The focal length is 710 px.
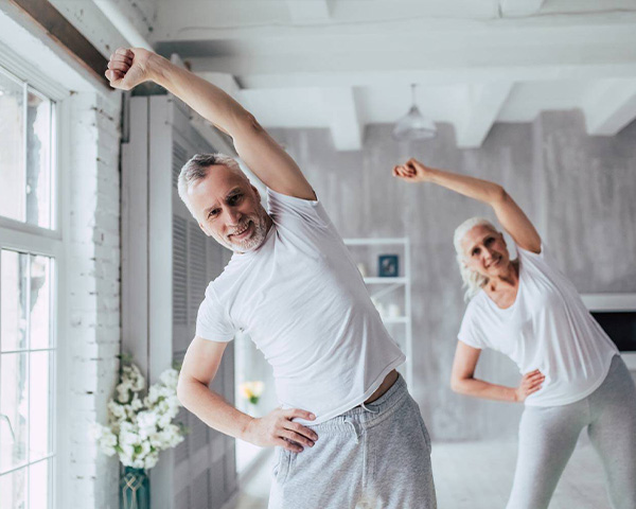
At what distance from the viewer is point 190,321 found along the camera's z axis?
3539mm

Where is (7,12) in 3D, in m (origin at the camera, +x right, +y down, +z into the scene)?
(-0.97, -0.76, 2.22)

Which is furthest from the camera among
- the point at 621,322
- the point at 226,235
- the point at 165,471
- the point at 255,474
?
the point at 621,322

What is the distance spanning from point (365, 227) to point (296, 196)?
16.9ft

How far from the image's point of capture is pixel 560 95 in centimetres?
602

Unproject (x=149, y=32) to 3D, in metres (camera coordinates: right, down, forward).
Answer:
(-0.89, -1.18, 3.77)

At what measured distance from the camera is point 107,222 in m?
3.06

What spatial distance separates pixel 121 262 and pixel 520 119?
461cm

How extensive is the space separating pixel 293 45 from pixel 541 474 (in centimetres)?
252

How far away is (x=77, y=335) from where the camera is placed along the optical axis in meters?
2.91

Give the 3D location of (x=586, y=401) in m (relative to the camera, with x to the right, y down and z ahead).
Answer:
(0.93, 0.51, 2.46)

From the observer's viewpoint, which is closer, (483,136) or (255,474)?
(255,474)

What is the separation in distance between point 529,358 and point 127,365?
5.61 ft

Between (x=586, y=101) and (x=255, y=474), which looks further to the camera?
(x=586, y=101)

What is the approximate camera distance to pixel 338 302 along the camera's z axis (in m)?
1.51

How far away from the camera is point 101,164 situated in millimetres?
2992

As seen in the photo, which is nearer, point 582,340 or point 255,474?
point 582,340

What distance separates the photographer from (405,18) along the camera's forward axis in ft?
12.2

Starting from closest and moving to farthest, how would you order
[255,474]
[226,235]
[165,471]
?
[226,235]
[165,471]
[255,474]

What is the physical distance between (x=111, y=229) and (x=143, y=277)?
26cm

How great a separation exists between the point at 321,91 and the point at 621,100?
2.35m

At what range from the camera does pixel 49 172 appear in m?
2.85

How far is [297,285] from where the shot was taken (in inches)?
60.4
